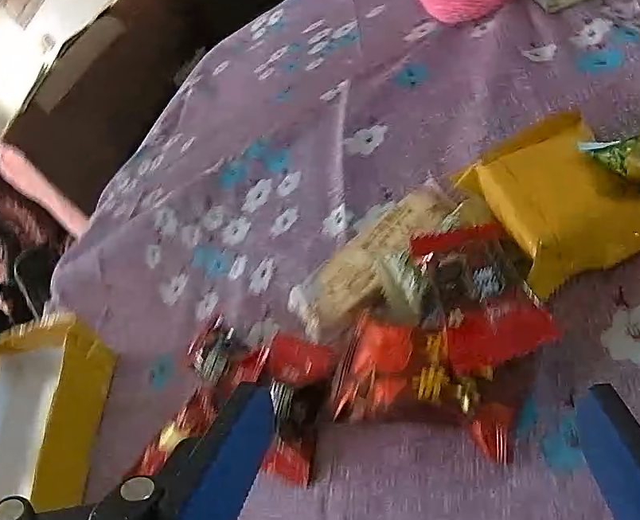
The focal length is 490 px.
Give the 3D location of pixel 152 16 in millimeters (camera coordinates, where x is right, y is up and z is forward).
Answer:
(-635, 846, 1527)

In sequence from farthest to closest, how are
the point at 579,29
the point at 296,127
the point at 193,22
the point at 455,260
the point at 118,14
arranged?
the point at 193,22, the point at 118,14, the point at 296,127, the point at 579,29, the point at 455,260

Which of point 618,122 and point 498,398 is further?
point 618,122

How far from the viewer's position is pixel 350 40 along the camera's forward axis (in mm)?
410

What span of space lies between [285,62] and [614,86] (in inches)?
13.80

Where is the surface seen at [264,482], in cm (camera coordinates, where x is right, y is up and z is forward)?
(-2.8, -9.8, 20.2)

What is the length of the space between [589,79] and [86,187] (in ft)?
4.721

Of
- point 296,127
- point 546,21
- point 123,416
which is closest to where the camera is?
point 546,21

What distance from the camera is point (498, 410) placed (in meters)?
0.149

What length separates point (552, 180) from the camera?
16.2 centimetres

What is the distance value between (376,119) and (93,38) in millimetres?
1468

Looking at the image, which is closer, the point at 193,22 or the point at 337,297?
the point at 337,297

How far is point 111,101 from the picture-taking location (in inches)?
55.51

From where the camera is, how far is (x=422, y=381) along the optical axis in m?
0.150

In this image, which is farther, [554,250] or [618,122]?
[618,122]

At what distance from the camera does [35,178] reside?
126.1 cm

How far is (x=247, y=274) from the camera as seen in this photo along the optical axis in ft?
0.957

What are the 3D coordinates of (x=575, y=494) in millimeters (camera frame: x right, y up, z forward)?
(75, -74, 124)

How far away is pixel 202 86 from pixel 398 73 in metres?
0.368

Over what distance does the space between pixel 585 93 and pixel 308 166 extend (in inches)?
6.76

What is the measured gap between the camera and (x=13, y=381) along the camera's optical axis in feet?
1.420

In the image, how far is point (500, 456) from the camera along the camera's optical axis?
0.145 metres

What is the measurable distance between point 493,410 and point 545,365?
0.025 metres
